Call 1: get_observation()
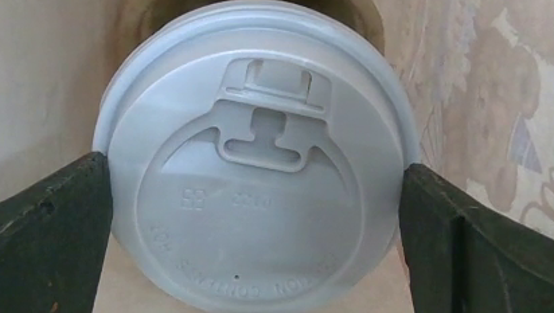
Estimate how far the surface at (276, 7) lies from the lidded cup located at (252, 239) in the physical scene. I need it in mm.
61 millimeters
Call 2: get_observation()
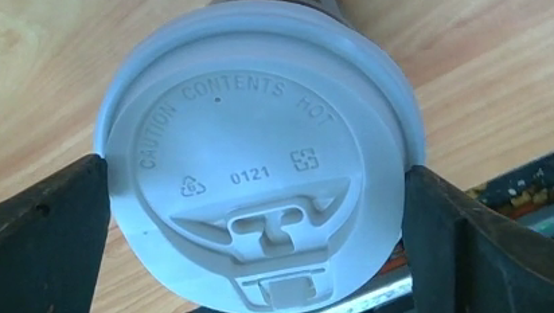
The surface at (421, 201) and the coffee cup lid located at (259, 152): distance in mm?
40 millimeters
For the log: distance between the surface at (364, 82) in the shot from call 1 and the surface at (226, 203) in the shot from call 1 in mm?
47 millimeters
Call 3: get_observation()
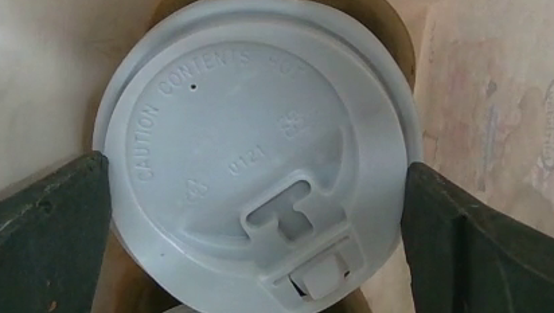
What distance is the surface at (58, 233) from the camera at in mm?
115 millimeters
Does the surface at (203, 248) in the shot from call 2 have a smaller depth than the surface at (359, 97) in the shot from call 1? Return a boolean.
False
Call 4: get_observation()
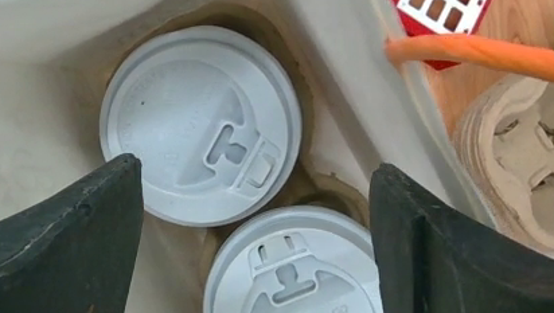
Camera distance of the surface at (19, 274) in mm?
82 millimeters
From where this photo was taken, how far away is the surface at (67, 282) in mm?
100 millimeters
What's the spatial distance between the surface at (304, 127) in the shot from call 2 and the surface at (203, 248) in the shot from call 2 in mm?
47 millimeters
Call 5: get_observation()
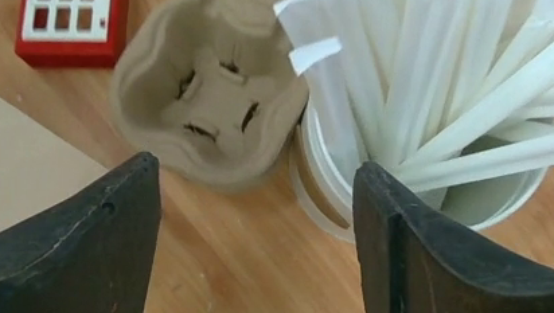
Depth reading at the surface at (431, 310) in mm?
74 millimeters
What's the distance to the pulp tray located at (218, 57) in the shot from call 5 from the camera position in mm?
365 millimeters
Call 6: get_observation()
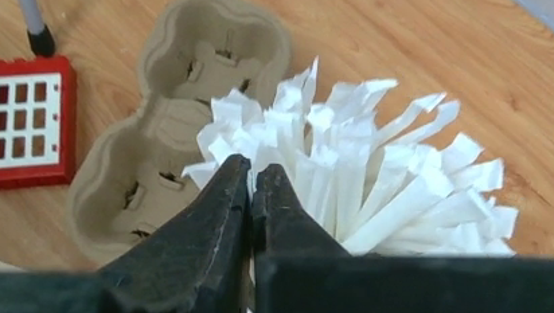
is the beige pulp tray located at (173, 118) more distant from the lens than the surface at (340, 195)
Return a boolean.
True
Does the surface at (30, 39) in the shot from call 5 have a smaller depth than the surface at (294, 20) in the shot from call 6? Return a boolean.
True
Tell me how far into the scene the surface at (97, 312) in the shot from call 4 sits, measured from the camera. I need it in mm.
116 millimeters
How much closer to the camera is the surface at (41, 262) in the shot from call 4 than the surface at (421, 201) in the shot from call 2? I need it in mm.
37 millimeters
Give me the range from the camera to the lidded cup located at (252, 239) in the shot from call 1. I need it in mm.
155 millimeters
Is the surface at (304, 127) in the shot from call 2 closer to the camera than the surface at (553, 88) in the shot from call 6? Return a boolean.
True
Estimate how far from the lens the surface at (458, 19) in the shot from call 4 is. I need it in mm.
381 millimeters
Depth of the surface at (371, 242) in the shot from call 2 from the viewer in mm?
150 millimeters
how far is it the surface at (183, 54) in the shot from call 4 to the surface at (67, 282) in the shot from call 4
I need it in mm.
159 millimeters
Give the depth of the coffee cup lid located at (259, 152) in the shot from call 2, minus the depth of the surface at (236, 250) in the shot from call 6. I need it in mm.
48 millimeters
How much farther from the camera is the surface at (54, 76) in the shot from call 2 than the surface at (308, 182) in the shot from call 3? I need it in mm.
108 millimeters
